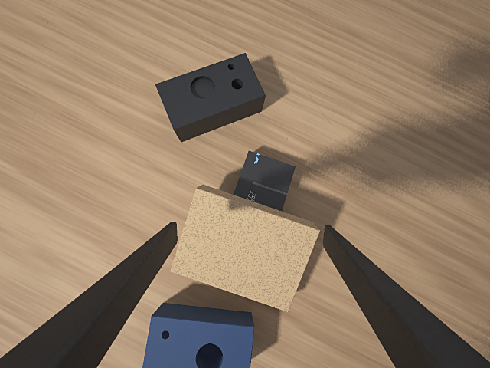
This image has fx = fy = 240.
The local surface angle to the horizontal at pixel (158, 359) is 0°.
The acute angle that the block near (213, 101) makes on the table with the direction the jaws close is 25°.
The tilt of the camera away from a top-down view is 10°.
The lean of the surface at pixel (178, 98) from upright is 90°.
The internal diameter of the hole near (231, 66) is 0.006 meters.
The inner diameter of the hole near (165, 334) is 0.006 meters.
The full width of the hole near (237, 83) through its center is 0.010 meters.
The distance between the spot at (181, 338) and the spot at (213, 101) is 0.189 meters.
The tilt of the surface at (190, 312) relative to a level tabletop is 90°.
